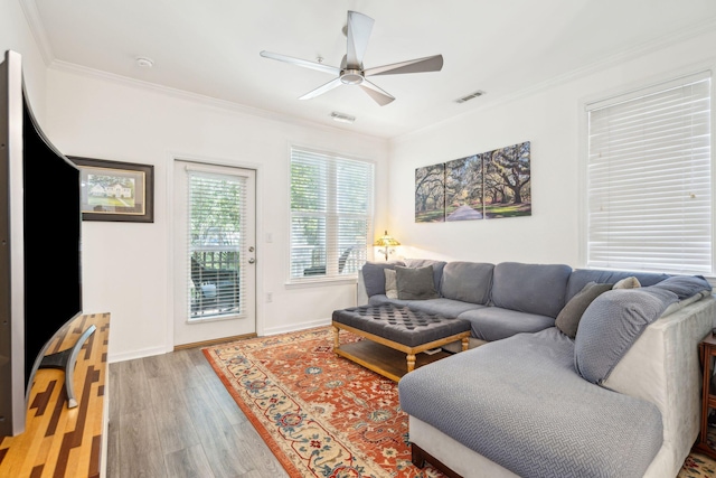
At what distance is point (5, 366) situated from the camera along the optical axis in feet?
2.59

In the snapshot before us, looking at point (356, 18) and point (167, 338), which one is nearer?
point (356, 18)

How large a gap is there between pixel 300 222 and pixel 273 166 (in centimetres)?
76

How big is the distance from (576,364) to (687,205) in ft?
6.18

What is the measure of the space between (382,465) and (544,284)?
2.17 m

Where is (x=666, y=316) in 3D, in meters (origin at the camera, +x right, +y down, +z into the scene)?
(1.45, 0.36, 1.61)

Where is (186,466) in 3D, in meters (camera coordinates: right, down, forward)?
(-0.87, 1.15, 1.74)

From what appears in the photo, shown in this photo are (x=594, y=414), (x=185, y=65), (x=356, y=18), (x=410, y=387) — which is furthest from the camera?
(x=185, y=65)

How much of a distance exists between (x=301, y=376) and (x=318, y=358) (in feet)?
1.37

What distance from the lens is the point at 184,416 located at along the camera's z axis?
7.26 feet

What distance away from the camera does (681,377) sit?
1585 millimetres

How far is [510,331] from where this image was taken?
106 inches

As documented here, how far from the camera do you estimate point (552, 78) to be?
3.23m

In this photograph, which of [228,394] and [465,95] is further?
[465,95]

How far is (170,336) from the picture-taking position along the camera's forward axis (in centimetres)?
348

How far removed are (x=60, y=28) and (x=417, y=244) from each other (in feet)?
13.3

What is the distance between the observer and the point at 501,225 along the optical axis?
3760 mm

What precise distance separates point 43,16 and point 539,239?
14.4 feet

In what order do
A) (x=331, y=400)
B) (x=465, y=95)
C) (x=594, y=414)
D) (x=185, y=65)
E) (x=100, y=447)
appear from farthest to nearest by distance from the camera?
(x=465, y=95) > (x=185, y=65) > (x=331, y=400) > (x=594, y=414) > (x=100, y=447)

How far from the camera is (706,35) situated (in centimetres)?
247

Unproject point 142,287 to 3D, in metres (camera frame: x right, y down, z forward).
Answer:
(-2.10, 0.47, 3.34)

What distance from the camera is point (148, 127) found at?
133 inches

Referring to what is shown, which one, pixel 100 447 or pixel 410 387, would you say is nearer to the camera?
pixel 100 447
